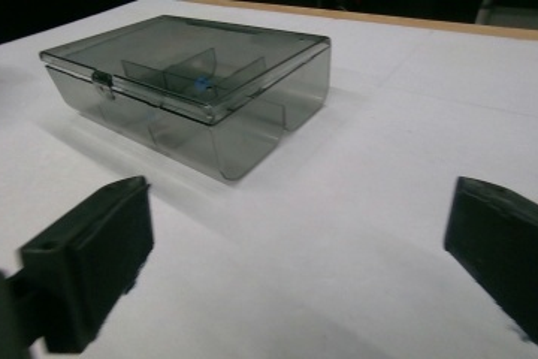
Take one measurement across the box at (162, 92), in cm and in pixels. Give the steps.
Physical size ≈ 20.1 cm
Opposite edges: (51, 77), (314, 113)
Apparent size = √((314 - 51)² + (113 - 77)²) = 265 px
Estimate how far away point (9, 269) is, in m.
0.160
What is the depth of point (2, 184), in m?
0.214
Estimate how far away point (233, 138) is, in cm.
17.5
